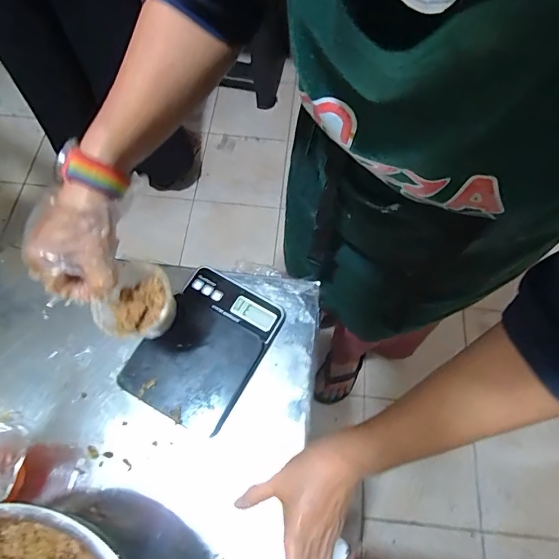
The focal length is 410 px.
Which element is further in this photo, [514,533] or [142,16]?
[514,533]

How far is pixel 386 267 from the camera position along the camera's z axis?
0.547m

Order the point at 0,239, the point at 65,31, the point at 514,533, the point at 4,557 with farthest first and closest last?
the point at 0,239 > the point at 514,533 > the point at 65,31 > the point at 4,557

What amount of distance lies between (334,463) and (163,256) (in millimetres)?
1106

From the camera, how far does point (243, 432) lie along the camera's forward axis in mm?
473

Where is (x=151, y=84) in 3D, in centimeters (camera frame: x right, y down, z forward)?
(-11.0, -16.7, 35.3)

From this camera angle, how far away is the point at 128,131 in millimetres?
348

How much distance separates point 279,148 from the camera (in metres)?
1.551

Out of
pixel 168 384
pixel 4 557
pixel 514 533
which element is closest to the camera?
pixel 4 557

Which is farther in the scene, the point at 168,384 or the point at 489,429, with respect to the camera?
the point at 168,384

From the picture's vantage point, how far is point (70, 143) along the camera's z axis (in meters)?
0.335

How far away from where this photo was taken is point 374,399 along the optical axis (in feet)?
3.909

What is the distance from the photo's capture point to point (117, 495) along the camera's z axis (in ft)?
1.465

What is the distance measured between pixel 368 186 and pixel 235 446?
1.045ft

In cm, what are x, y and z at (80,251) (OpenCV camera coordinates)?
(-16.5, -2.3, 34.0)

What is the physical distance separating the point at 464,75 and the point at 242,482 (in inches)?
16.93

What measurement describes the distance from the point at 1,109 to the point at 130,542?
68.05 inches

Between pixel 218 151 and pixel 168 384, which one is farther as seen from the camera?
pixel 218 151

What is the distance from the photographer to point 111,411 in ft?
1.580

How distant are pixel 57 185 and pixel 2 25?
752 mm

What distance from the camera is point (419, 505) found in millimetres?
1081

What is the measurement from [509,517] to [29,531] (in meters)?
1.158

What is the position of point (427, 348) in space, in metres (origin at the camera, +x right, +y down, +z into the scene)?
(0.437, 0.203, 1.211)
